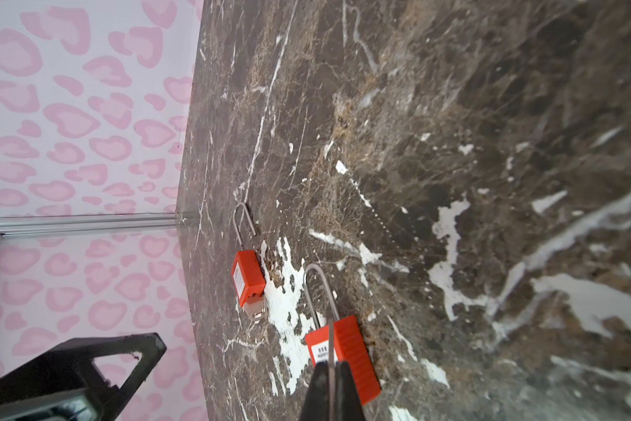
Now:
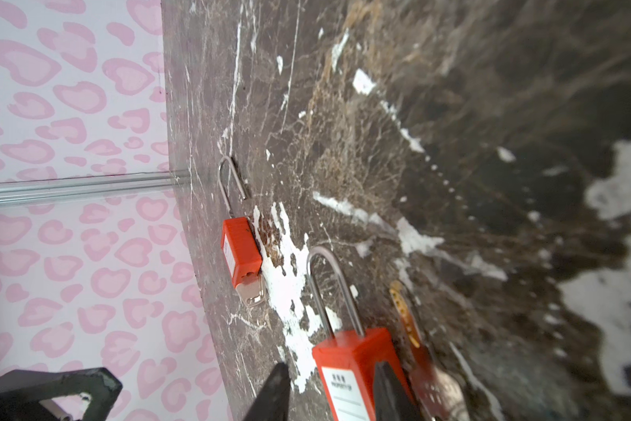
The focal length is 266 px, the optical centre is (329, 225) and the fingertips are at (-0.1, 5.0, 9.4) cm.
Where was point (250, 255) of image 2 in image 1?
[256, 279]
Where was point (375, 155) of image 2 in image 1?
[347, 207]
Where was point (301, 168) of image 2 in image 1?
[302, 214]
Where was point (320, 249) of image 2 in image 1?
[314, 265]
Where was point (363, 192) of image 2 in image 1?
[340, 229]
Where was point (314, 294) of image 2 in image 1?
[308, 302]
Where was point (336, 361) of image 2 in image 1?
[322, 337]
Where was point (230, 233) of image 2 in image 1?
[242, 261]
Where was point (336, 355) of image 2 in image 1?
[322, 332]
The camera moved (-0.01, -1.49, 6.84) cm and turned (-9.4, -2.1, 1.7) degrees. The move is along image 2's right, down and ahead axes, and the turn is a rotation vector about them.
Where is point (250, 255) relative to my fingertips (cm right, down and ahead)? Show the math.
Match in image 1: (256, 279)
Lens distortion: small
With the camera's turn undone = (256, 279) rotated by (9.4, 2.1, -1.7) degrees = (269, 236)
Parallax in x = 269 - 250 = 19 px
Pixels from centre = 269 - 329 = -60 px
Depth = (focal length × move right - pixels from centre × move ahead) / parallax = (266 × (-0.01) - (-60) × 6.84) / 19 = (-2.66 - (-410.4)) / 19 = 407.74 / 19 = 21.5 cm
Right of the camera ≈ -6.4 cm
Down from the camera ≈ 2.2 cm
From the fingertips = (right, down, depth) - fingertips = (-6.4, 2.2, 21.5) - (-0.1, 5.0, 9.4) = (-6.3, -2.8, 12.1) cm
Between the fingers? no
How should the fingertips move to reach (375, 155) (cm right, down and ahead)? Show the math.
Match in image 1: (347, 207)
Lens distortion: small
With the camera's turn undone = (347, 207) rotated by (9.4, 2.1, -1.7) degrees = (356, 161)
Parallax in x = 356 - 375 = -19 px
Pixels from centre = 356 - 329 = 27 px
Depth = (focal length × move right - pixels from centre × move ahead) / parallax = (266 × (-0.01) - 27 × 6.84) / (-19) = (-2.66 - 184.68) / (-19) = -187.34 / (-19) = 9.9 cm
Right of the camera = (x - centre x) × depth / focal length = (375 - 329) × 9.9 / 266 = 1.7 cm
Down from the camera = (y - centre y) × depth / focal length = (155 - 225) × 9.9 / 266 = -2.6 cm
From the fingertips = (right, down, depth) - fingertips = (1.7, -2.6, 9.9) - (-0.1, 5.0, 9.4) = (1.8, -7.6, 0.5) cm
Between the fingers? no
